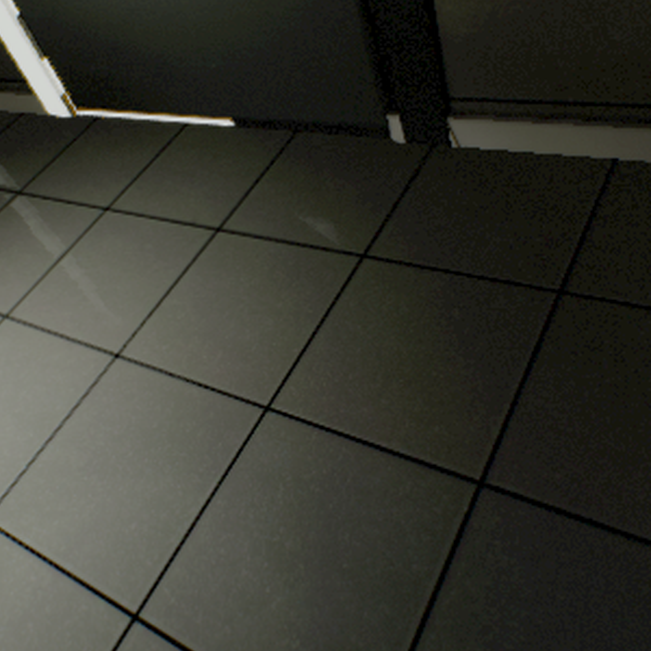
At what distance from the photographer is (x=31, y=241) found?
2312mm

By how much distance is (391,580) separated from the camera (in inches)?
50.3

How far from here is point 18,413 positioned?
179 cm

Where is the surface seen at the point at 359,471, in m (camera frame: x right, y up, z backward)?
(0.06, -0.29, -1.43)

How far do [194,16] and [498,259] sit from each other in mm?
1233

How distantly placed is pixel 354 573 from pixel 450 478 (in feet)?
0.84

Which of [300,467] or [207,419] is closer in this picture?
[300,467]

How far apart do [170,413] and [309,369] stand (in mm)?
351

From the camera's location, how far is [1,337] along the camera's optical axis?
2.02 metres

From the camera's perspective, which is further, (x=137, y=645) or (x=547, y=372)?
(x=547, y=372)

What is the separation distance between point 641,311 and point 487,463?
0.48 metres

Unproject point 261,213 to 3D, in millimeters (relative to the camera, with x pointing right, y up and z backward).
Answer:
(-200, 342, -2069)

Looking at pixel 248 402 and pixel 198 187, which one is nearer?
pixel 248 402

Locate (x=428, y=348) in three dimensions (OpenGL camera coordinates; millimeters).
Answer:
(225, -46, -1586)

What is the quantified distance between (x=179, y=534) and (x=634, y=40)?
147cm

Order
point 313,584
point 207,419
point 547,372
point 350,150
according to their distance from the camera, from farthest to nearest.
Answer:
point 350,150 → point 207,419 → point 547,372 → point 313,584

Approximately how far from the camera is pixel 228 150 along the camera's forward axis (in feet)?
7.71

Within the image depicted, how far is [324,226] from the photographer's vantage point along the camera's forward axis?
195 centimetres

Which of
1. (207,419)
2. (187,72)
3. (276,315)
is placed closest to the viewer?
(207,419)

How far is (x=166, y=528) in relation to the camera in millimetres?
1460

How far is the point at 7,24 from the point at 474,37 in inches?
74.0

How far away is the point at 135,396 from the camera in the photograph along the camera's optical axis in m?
1.72

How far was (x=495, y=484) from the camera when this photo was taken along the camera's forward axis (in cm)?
134
